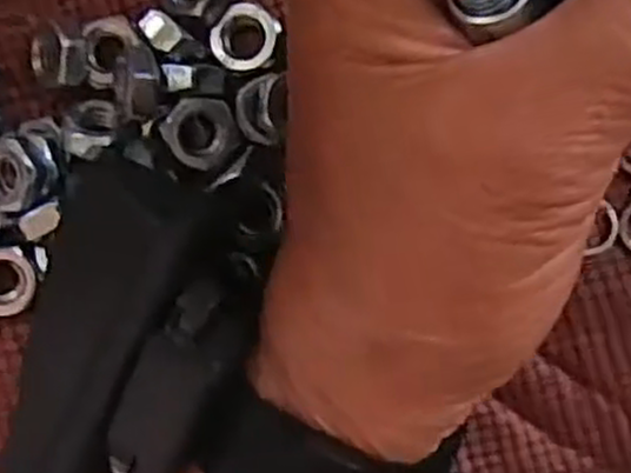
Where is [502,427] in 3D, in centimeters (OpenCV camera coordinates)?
(4.6, 4.7, 22.1)

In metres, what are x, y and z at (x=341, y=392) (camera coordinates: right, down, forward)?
(0.005, 0.027, 0.159)

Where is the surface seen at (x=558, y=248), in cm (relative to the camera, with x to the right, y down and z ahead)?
(3.9, 0.2, 14.2)

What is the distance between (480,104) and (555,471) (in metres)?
0.122

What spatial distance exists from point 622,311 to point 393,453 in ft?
0.245

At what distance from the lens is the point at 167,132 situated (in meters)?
0.201

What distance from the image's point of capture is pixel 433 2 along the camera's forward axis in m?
0.139

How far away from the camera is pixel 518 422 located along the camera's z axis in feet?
0.724

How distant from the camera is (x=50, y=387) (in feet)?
0.569

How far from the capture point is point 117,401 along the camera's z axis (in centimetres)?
17.0

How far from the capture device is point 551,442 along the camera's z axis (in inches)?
8.70

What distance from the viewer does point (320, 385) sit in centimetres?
16.0

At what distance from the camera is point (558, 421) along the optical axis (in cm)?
21.9

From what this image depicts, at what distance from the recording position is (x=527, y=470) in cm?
22.3
